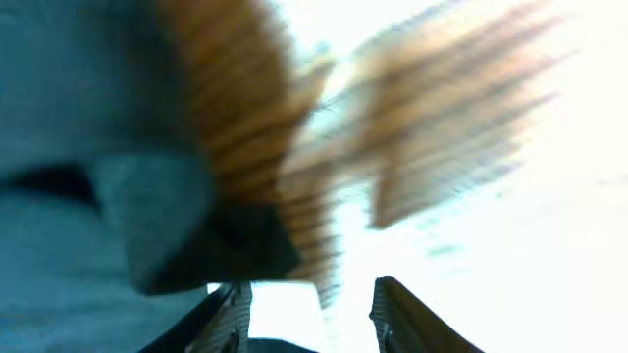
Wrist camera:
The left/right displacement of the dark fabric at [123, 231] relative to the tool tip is 7.6 cm to the left.
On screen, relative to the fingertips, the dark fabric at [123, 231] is higher.
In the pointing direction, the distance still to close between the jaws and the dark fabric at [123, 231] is 3.4 cm.
